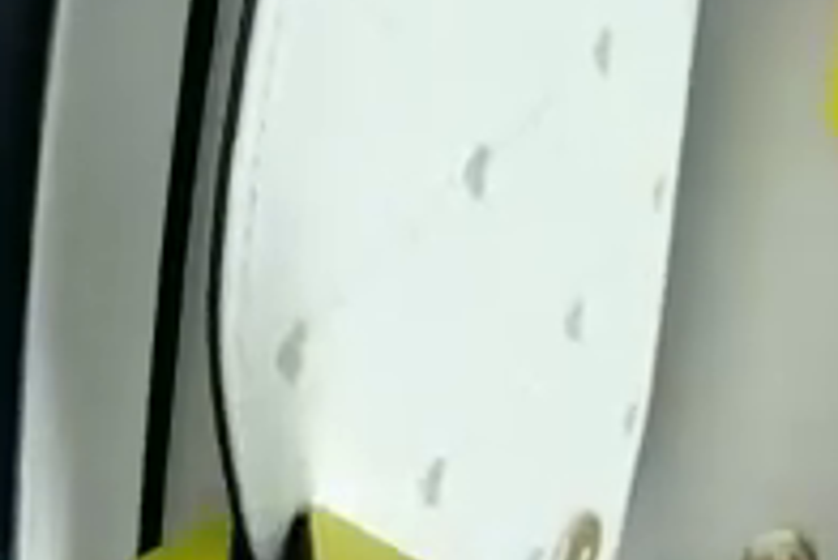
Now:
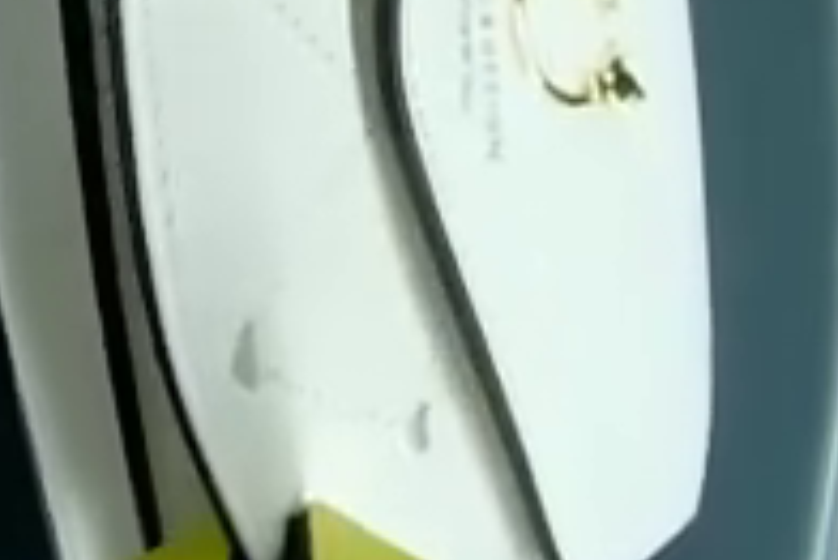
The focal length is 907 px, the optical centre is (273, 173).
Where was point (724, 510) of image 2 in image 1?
hidden
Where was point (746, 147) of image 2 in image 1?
hidden
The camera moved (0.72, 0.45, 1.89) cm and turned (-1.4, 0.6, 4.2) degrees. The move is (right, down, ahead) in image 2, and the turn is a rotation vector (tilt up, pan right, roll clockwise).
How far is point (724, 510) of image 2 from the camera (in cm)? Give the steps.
In image 1: hidden, so can't triangulate
Estimated depth ≈ 32.0 cm
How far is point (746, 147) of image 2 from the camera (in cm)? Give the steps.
In image 1: hidden, so can't triangulate
Estimated depth ≈ 32.2 cm
